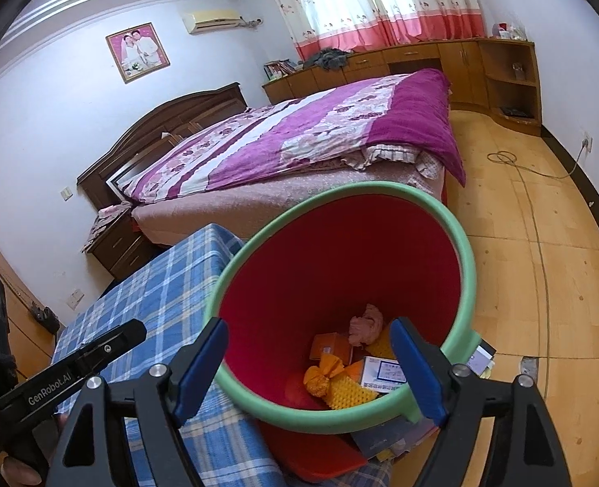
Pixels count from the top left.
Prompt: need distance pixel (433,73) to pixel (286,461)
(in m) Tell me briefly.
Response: 1.982m or so.

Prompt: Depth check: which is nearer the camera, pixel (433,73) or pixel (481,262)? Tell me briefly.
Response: That would be pixel (481,262).

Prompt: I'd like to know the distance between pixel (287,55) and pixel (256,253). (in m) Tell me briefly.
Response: Around 3.680m, point to point.

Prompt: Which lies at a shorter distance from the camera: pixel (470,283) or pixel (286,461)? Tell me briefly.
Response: Pixel (470,283) is in front.

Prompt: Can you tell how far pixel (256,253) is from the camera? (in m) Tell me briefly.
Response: The depth is 0.290m.

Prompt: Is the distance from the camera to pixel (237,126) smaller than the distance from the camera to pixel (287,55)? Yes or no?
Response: yes

